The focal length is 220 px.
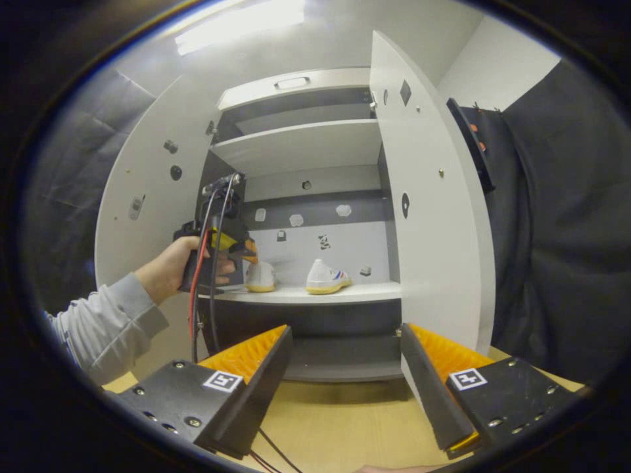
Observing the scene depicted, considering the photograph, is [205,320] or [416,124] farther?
[205,320]

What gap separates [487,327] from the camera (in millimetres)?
103

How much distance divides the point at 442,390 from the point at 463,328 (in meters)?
0.105

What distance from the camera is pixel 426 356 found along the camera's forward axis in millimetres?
86

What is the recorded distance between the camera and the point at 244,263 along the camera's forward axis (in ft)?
2.426

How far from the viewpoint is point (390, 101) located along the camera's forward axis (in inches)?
11.29

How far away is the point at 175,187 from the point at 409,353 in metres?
0.528

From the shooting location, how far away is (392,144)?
1.103 feet

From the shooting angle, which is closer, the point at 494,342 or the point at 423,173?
the point at 423,173

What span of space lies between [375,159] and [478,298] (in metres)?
0.646

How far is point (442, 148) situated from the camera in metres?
0.148

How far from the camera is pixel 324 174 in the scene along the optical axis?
28.23 inches

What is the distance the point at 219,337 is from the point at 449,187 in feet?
2.030

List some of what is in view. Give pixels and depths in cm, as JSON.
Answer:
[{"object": "cabinet shelf", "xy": [318, 293], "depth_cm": 39.9}]

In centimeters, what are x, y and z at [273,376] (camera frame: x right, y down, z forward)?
(-2.8, 8.8, 9.3)

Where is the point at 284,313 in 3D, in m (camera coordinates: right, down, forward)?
(-0.108, 0.279, 0.640)

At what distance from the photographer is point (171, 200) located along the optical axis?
1.270 ft

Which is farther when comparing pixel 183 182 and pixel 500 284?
pixel 500 284
